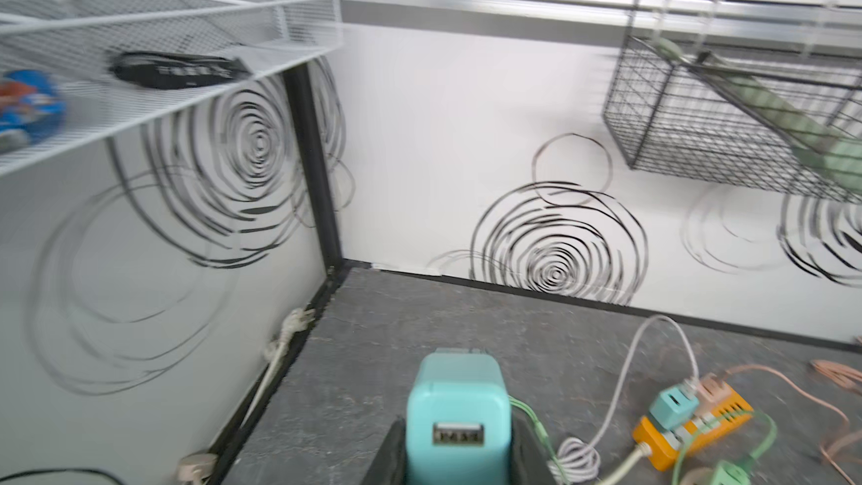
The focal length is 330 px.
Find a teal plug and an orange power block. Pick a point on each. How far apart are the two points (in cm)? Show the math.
Teal plug: at (671, 409), depth ≈ 37.7 cm
Orange power block: at (661, 442), depth ≈ 39.2 cm
Gap in the image plane ≈ 4.3 cm
Depth gap = 39.2 - 37.7 = 1.5 cm
Total distance = sqrt(gap in the image plane^2 + depth gap^2) = sqrt(4.3^2 + 1.5^2) = 4.6 cm
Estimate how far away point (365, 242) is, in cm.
66.1
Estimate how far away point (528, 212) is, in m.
0.58
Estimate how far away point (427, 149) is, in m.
0.55
